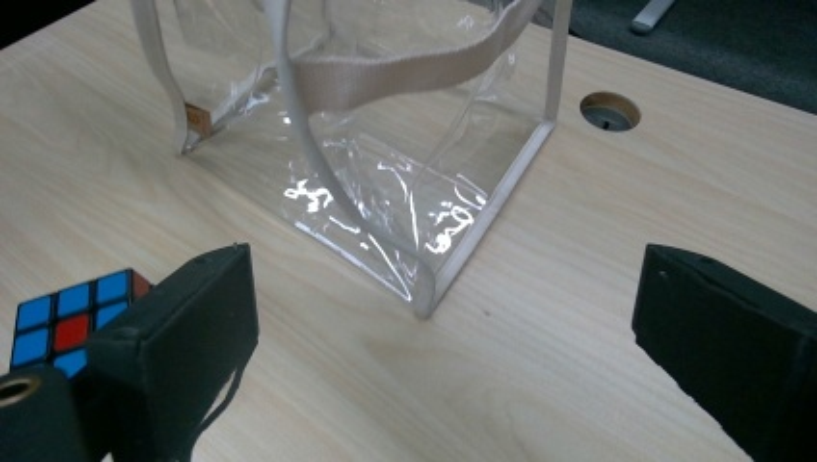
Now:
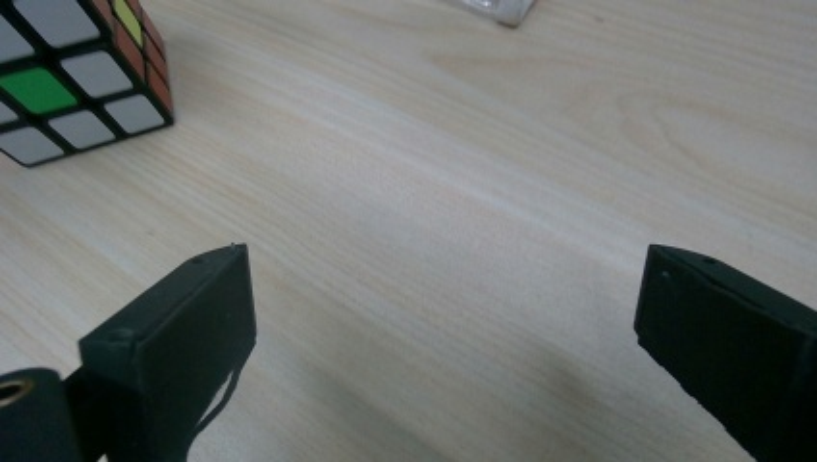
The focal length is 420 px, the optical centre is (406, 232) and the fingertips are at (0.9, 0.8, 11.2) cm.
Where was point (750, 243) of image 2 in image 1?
out of view
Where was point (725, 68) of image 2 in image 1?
[564, 368]
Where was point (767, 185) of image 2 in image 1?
out of view
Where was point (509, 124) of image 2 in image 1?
[410, 412]
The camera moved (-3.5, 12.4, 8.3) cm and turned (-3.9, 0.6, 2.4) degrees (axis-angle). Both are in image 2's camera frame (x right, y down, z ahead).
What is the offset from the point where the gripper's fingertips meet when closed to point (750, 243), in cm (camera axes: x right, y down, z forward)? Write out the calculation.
In image 1: out of view, so can't triangulate
Estimated depth: about 12.9 cm
Right of the camera = (x - centre x) * depth / focal length = (750 - 406) * 12.9 / 420 = 10.6 cm
Down from the camera = (y - centre y) * depth / focal length = (243 - 232) * 12.9 / 420 = 0.3 cm
Offset = (right, down, depth) - fingertips = (10.6, 0.3, 12.9) - (0.9, 0.8, 11.2) = (9.7, -0.5, 1.7) cm
Between the fingers? no
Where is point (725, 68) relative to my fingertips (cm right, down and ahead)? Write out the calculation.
In image 1: (564, 368)
Lens distortion: small
Without the rotation = (564, 368) rotated by (3.9, -0.6, -2.4) degrees = (561, 330)
Shift in y = 330 - 68 = 262 px
Pixels from centre = 330 - 232 = 98 px
Depth = (focal length * move down - pixels from centre * move ahead) / shift = (420 * 12.4 - 98 * 8.3) / 262 = (5208 - 813.4) / 262 = 4394.6 / 262 = 16.8 cm
Right of the camera = (x - centre x) * depth / focal length = (725 - 406) * 16.8 / 420 = 12.8 cm
Down from the camera = (y - centre y) * depth / focal length = (68 - 232) * 16.8 / 420 = -6.6 cm
Offset = (right, down, depth) - fingertips = (12.8, -6.6, 16.8) - (0.9, 0.8, 11.2) = (11.9, -7.4, 5.6) cm
Between the fingers? no
